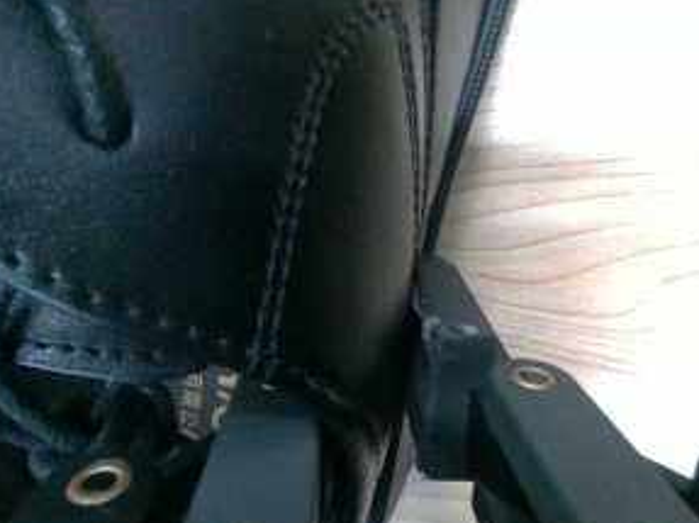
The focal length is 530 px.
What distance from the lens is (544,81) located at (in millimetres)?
134

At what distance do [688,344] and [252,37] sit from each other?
131 millimetres

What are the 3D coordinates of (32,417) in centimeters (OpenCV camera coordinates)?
(-4.2, 2.1, 6.8)

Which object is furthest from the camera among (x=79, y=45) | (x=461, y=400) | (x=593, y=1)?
(x=593, y=1)

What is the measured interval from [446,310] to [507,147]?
72mm

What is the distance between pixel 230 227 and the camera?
2.47 inches

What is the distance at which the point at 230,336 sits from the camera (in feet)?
0.210

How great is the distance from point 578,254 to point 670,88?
0.044m

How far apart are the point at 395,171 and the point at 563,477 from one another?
4.7 cm

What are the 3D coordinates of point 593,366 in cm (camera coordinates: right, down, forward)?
(6.6, 2.8, 14.5)

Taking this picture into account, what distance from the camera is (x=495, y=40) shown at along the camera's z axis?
0.433ft

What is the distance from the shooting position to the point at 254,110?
0.205 feet

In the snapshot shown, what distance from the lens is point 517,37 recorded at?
13.3cm

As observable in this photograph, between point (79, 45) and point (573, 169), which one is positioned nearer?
point (79, 45)

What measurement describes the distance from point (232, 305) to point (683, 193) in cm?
11.7

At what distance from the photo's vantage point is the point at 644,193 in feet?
0.435

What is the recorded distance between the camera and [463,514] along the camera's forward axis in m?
0.169

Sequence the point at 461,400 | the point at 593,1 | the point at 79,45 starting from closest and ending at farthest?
the point at 79,45 → the point at 461,400 → the point at 593,1

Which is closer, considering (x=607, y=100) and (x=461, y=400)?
(x=461, y=400)

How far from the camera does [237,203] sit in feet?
0.206

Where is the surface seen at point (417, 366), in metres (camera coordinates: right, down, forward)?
(0.011, 0.017, 0.084)

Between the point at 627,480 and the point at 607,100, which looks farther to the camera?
the point at 607,100

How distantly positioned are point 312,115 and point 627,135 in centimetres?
9.7
